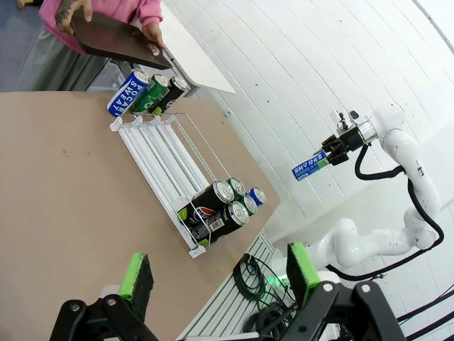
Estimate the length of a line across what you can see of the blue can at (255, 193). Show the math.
Actual span ~ 5.1 cm
Opposite edges: (251, 188), (263, 202)
Apparent span = sqrt((263 - 251)**2 + (202 - 188)**2) = 18 px
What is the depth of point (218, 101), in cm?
227.0
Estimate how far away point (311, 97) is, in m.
1.936
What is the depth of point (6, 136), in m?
0.342
